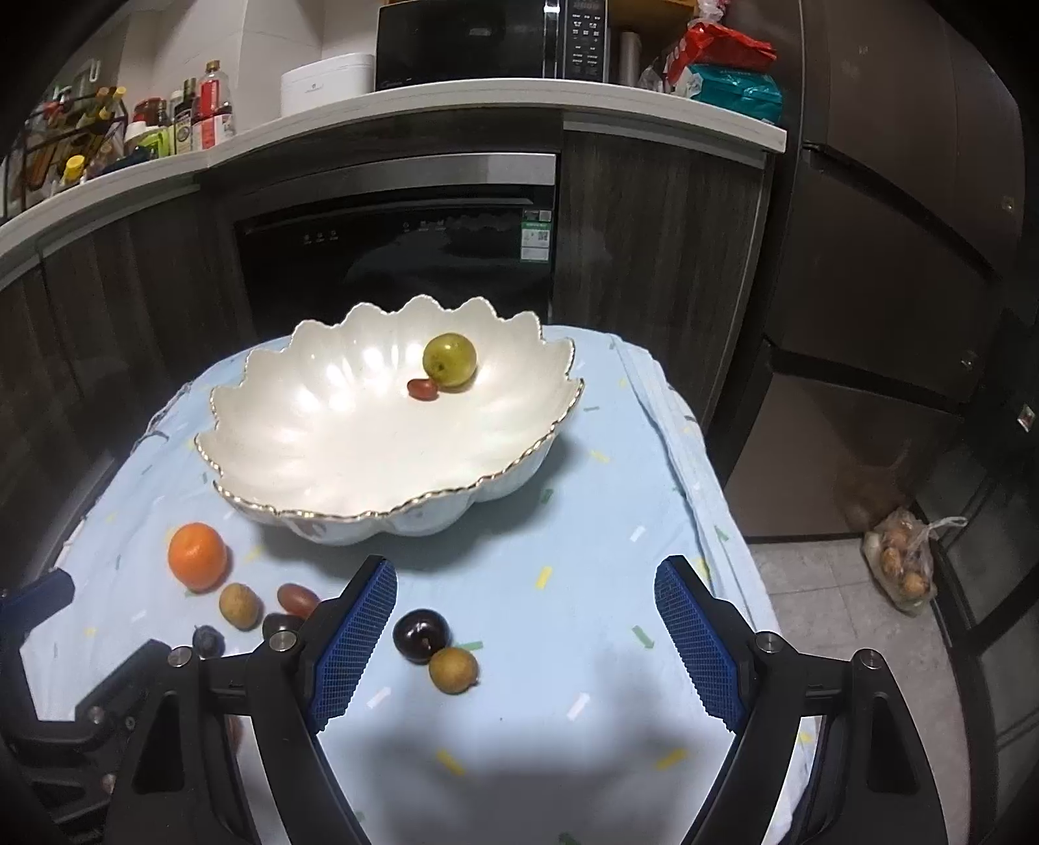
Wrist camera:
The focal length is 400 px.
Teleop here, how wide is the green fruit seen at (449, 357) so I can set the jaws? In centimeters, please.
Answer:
4.9 cm
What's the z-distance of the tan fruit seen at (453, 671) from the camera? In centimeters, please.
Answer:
15.9 cm
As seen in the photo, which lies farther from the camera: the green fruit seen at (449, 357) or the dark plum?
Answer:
the green fruit
